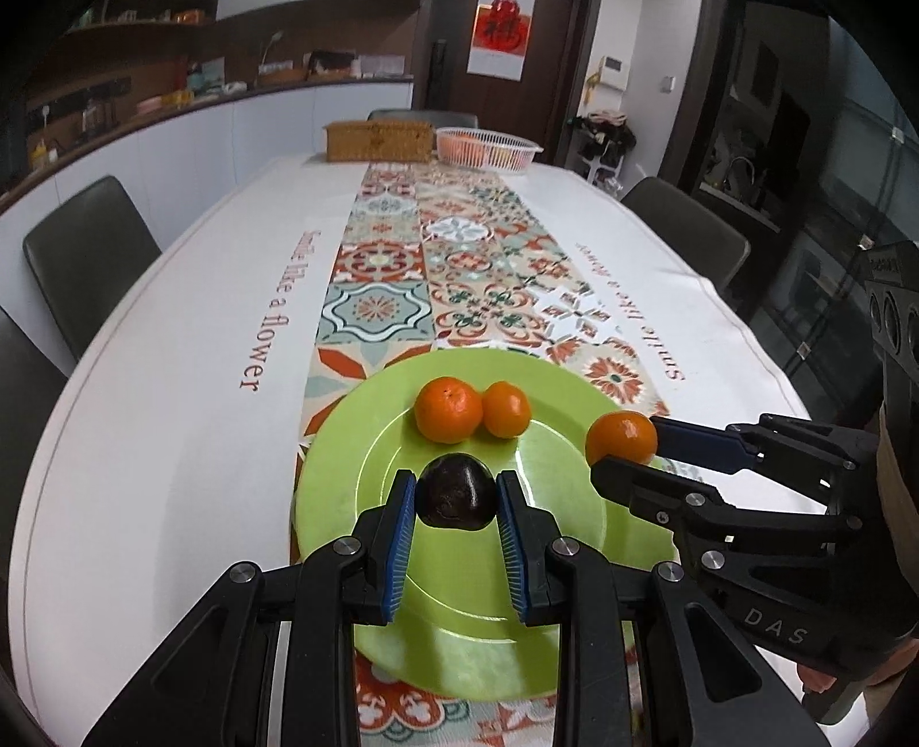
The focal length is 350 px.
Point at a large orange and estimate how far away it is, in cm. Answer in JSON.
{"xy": [448, 405], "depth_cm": 19.7}
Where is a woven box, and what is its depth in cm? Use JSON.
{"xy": [381, 138], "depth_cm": 64.9}
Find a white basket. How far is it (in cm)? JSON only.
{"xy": [460, 146], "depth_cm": 67.4}
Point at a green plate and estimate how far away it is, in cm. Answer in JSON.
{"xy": [454, 639], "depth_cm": 13.5}
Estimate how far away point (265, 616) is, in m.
0.060
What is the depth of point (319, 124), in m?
1.239
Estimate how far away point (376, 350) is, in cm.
27.0
